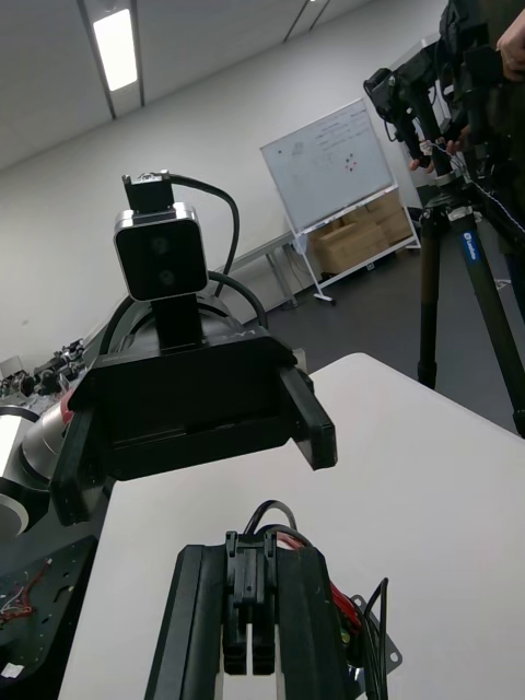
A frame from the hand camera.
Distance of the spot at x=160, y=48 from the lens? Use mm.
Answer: Around 3769 millimetres.
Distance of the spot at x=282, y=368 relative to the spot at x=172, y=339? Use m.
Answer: Around 0.067 metres.
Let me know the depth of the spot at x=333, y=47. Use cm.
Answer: Around 474.2 centimetres.
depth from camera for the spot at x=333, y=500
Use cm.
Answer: Around 66.2 centimetres.
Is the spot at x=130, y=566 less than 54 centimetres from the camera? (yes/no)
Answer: No.
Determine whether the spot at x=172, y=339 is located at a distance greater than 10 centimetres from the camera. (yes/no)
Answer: Yes.
